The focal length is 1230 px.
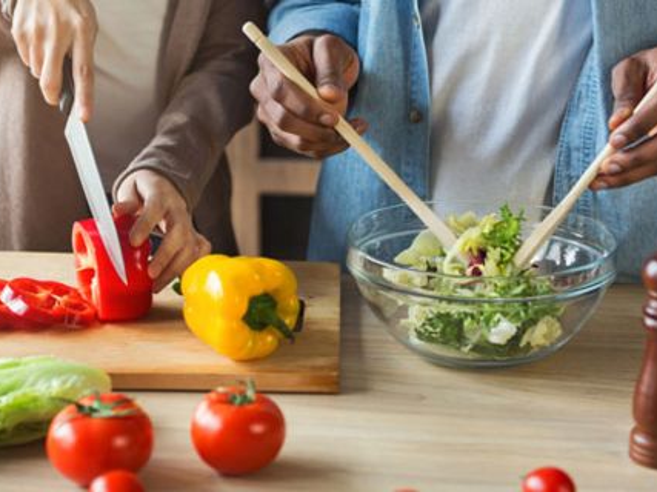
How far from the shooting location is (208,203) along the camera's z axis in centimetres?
233

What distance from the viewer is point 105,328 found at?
1710 mm

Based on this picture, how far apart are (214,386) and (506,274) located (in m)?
0.40

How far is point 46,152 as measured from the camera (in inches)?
85.8

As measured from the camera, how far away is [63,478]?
131cm

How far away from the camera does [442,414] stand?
1492 millimetres

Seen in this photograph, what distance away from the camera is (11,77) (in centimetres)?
213

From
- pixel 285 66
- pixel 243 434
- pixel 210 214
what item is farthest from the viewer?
pixel 210 214

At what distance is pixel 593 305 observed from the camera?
5.29ft

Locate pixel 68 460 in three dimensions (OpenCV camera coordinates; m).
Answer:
(-0.27, 0.22, 1.25)

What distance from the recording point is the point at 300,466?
4.47 feet

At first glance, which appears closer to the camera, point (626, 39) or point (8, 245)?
point (626, 39)

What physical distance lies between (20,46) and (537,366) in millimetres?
834

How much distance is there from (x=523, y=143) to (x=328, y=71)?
40 cm

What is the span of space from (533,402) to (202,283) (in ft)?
1.50

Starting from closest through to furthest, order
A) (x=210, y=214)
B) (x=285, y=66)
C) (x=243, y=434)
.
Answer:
1. (x=243, y=434)
2. (x=285, y=66)
3. (x=210, y=214)

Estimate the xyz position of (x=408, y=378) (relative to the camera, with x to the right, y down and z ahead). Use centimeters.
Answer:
(10, 17, 159)

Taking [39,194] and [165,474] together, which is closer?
[165,474]

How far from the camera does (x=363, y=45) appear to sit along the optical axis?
2.03 metres

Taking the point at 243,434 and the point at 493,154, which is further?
the point at 493,154

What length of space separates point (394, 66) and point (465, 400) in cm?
67

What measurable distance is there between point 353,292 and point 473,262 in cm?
33

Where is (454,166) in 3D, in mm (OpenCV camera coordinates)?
(208, -131, 2043)
